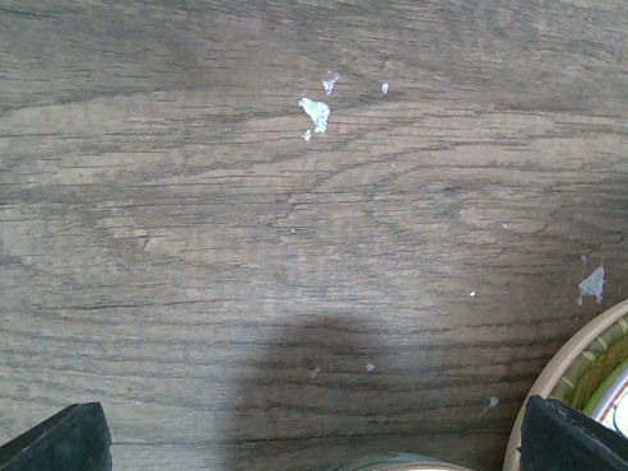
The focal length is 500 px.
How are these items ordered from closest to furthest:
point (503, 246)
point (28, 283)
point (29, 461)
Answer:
point (29, 461) → point (28, 283) → point (503, 246)

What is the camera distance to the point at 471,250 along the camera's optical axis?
234 millimetres

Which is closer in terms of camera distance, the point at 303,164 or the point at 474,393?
the point at 303,164

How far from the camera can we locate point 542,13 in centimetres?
23.0

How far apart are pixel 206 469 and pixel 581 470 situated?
0.184 meters

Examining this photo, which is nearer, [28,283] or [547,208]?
[28,283]

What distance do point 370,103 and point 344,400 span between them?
134 mm

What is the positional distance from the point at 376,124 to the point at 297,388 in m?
0.123

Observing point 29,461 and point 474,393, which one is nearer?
point 29,461

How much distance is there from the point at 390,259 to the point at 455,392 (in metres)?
0.075

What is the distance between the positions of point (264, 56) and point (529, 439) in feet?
0.562

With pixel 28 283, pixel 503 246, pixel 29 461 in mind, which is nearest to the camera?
pixel 29 461

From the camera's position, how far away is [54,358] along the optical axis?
0.201m

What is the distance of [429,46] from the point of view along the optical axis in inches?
8.68

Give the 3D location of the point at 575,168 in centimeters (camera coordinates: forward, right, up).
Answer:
(24.1, 12.6, 3.2)

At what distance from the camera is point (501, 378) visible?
24.4 centimetres

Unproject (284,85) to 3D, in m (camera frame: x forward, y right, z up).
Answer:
(0.209, -0.012, 0.062)

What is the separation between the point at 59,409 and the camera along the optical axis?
0.665ft

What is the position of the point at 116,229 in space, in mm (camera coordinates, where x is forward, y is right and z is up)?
(201, -80, 2)

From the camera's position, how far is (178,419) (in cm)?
21.4

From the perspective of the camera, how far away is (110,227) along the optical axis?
0.200m

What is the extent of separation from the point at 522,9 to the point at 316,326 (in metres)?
0.171

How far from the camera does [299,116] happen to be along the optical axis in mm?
212
